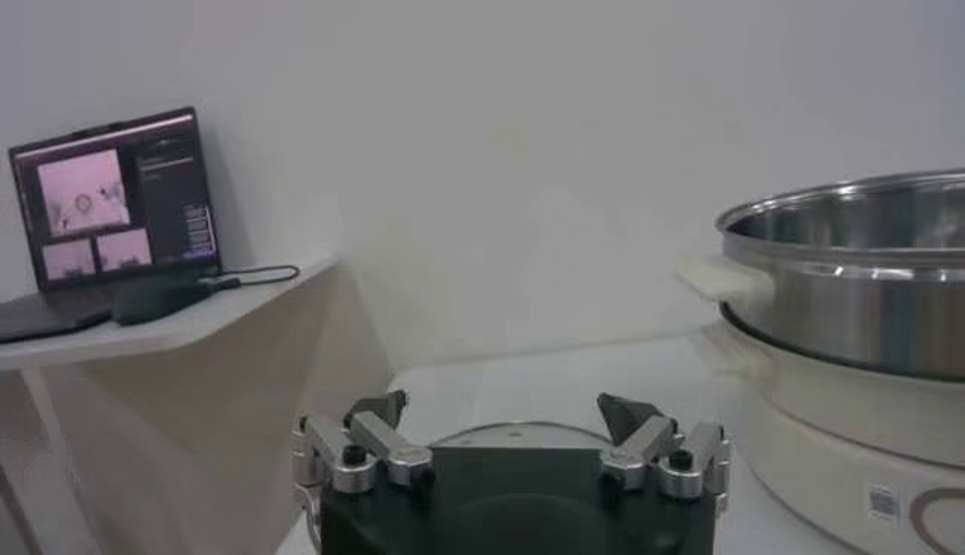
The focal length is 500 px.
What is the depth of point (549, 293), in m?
0.746
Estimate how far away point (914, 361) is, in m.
0.271
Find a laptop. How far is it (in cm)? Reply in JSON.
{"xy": [112, 181], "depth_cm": 76.7}
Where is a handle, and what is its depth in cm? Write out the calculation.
Pixel: (726, 282)
Opposite edges: (679, 279), (769, 279)
Span in pixels = 769 - 679 = 90 px
Actual span ~ 6.2 cm
Distance = focal length * actual span / span in pixels = 500 * 6.2 / 90 = 34.4 cm
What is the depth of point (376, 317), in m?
0.796
